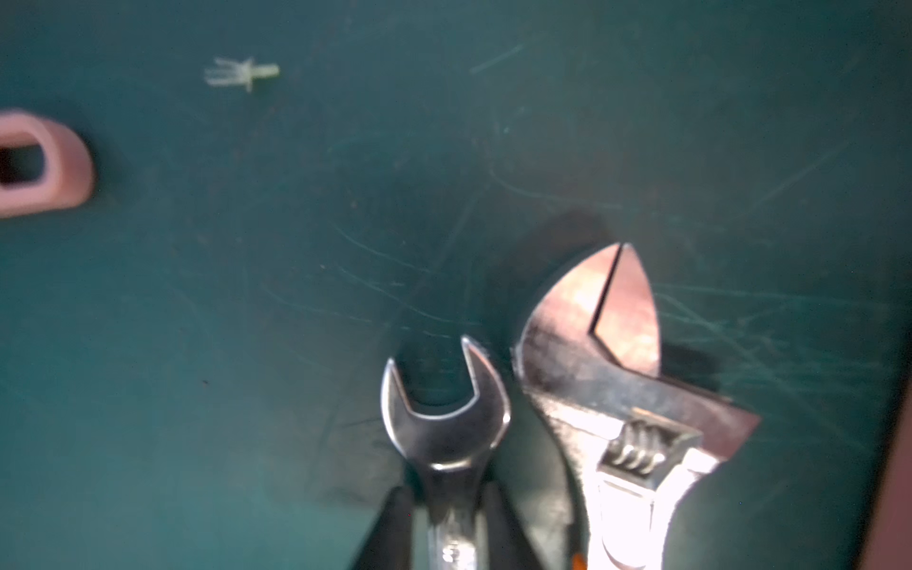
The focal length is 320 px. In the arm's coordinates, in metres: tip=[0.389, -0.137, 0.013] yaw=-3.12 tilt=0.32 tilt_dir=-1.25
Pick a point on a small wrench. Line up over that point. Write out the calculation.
Small wrench: pixel (448, 444)
Going straight down, the gripper lands at: (452, 477)
Error right in the picture ≈ -0.001 m
Error up in the picture ≈ 0.015 m
Picture right, in the arm's axes = (cos(yaw), sin(yaw)) = (cos(-3.12), sin(-3.12)) = (-1.000, -0.022)
Picture up, in the arm's axes = (-sin(yaw), cos(yaw)) = (0.022, -1.000)
Move = error right × picture right + error up × picture up = -0.001 × (-1.000, -0.022) + 0.015 × (0.022, -1.000) = (0.001, -0.015) m
Target = tip + move = (0.389, -0.137) + (0.001, -0.015) = (0.390, -0.152) m
Distance to move = √(0.001² + (-0.015)²) = 0.015 m
Lined up before the move (within 0.02 m)? 0.015 < 0.02, so yes
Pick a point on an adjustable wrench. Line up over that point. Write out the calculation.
Adjustable wrench: pixel (644, 432)
Going straight down, the gripper lands at: (452, 477)
Error right in the picture ≈ 0.047 m
Error up in the picture ≈ 0.023 m
Picture right, in the arm's axes = (cos(yaw), sin(yaw)) = (cos(-3.12), sin(-3.12)) = (-1.000, -0.022)
Picture up, in the arm's axes = (-sin(yaw), cos(yaw)) = (0.022, -1.000)
Move = error right × picture right + error up × picture up = 0.047 × (-1.000, -0.022) + 0.023 × (0.022, -1.000) = (-0.046, -0.024) m
Target = tip + move = (0.389, -0.137) + (-0.046, -0.024) = (0.343, -0.161) m
Distance to move = √((-0.046)² + (-0.024)²) = 0.052 m
Lined up before the move (within 0.02 m)? 0.052 ≥ 0.02, so no
